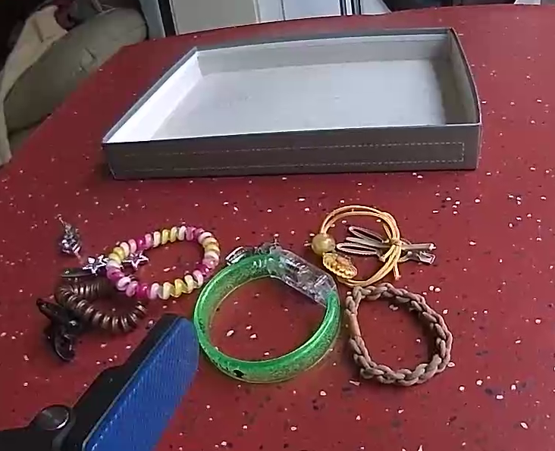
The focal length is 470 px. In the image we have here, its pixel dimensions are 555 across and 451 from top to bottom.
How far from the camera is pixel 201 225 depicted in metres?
0.313

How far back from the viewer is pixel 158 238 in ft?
0.973

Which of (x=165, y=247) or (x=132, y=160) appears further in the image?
(x=132, y=160)

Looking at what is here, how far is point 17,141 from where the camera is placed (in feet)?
3.754

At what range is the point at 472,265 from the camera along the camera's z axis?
237mm

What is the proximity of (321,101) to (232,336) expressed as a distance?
9.64 inches

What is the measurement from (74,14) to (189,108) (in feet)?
3.345

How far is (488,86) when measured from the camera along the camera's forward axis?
388 millimetres

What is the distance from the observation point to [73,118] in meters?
0.522

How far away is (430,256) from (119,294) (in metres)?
0.185

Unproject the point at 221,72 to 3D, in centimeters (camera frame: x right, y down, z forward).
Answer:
(-7.0, -17.1, 51.2)

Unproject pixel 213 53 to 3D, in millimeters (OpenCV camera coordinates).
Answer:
(-79, -190, 500)

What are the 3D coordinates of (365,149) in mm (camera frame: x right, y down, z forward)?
(58, -51, 305)

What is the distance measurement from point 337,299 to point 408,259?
52mm

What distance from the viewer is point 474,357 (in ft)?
0.641

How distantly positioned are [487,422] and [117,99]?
20.28 inches

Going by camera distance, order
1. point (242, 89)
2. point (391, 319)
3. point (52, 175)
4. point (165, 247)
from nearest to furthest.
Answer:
point (391, 319) < point (165, 247) < point (52, 175) < point (242, 89)

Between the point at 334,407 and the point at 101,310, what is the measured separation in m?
0.143

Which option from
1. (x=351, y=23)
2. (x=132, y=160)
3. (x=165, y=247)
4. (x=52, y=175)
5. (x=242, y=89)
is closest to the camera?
(x=165, y=247)

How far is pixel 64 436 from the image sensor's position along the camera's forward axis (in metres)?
0.071

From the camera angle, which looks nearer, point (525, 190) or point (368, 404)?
point (368, 404)

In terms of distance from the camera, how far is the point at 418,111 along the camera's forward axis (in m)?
0.367

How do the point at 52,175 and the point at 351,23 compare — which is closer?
the point at 52,175
